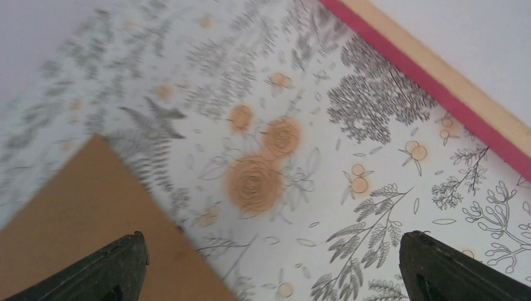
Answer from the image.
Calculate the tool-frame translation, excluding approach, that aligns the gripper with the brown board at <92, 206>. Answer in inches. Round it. 6 to the left, 3 down
